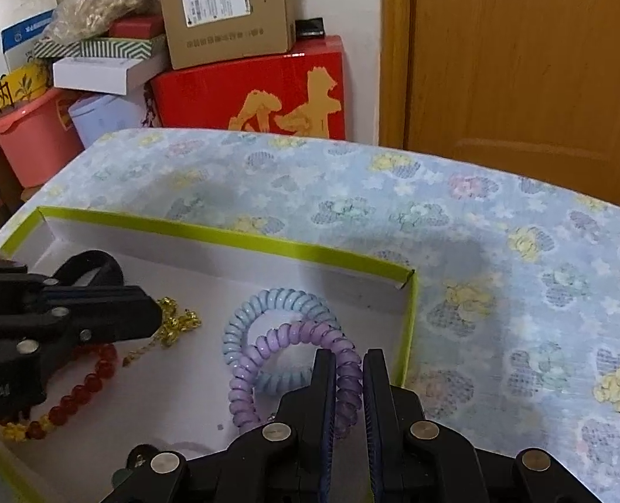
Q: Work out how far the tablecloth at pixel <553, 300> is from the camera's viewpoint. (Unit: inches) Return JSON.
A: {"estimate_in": 6.3}
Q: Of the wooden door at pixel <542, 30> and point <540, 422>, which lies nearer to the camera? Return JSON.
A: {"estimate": "point <540, 422>"}
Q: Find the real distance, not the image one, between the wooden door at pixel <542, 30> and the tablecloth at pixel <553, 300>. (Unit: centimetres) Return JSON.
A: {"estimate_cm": 79.7}
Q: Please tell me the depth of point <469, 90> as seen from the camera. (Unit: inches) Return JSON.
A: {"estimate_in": 29.1}
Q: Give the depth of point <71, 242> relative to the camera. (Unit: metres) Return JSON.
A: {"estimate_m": 0.231}
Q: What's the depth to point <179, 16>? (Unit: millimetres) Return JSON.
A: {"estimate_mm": 559}
